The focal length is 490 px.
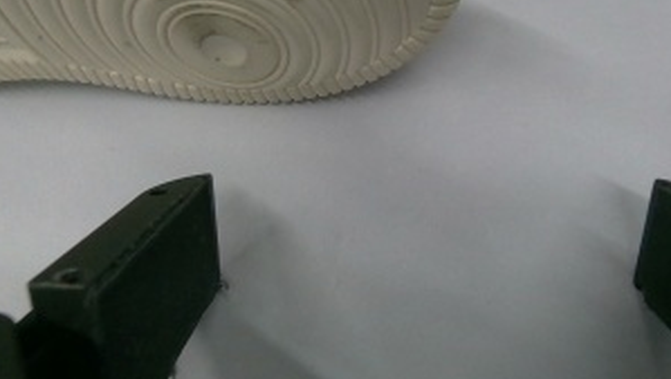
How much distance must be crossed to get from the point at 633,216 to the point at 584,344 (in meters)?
0.032

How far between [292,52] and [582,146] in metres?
0.072

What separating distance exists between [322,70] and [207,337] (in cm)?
6.2

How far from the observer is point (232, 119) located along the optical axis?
121 mm

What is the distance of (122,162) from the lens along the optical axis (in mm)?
121

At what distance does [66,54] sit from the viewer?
0.116 m

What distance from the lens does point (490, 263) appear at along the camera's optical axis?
4.03 inches

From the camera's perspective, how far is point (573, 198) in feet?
0.352

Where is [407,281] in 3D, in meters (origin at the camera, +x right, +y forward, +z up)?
(0.015, 0.102, -0.019)

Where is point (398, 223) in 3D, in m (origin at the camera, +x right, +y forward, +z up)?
(0.014, 0.107, -0.007)

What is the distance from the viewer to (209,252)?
84 millimetres

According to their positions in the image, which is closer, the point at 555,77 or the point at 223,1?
the point at 223,1

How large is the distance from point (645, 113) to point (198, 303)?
11.0 centimetres

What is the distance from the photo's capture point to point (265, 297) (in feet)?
0.342

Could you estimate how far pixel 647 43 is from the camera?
11.9 cm

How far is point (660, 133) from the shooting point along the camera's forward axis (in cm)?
11.1

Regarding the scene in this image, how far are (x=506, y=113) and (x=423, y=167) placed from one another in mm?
26

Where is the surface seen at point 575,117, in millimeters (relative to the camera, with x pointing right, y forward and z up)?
(59, 115, 18)

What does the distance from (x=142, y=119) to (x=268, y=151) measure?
0.033 m
